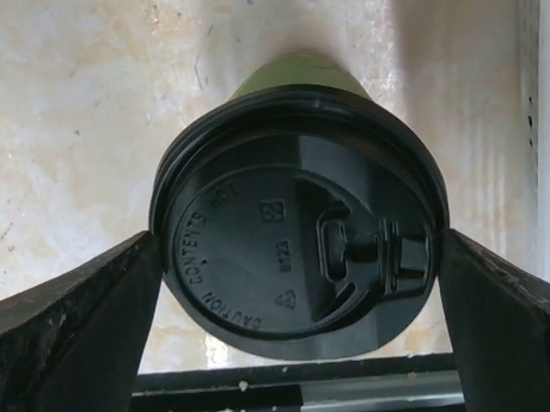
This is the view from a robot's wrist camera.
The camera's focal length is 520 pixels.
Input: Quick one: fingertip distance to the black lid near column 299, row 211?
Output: About 20 mm.
